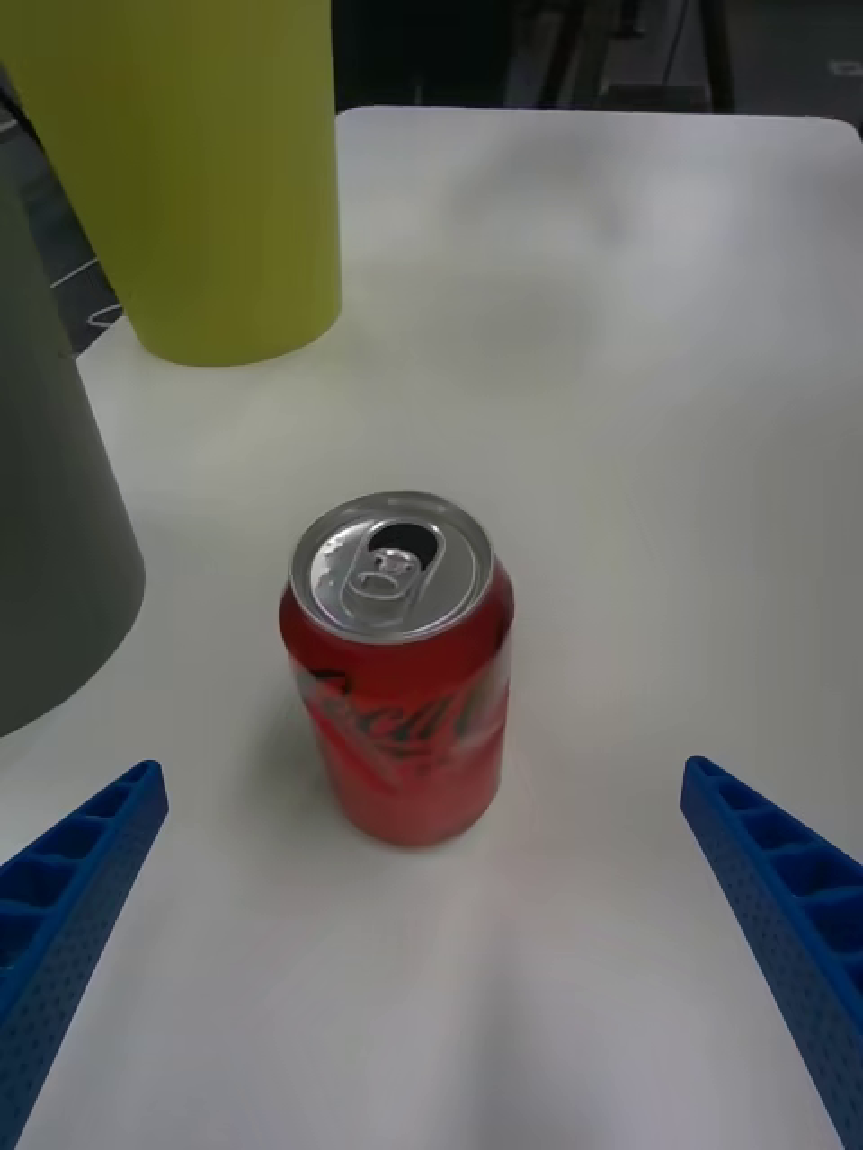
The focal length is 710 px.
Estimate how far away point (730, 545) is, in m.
0.361
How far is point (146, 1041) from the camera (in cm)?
22.3
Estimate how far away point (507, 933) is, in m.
0.241
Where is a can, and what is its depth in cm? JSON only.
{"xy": [396, 640], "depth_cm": 17.3}
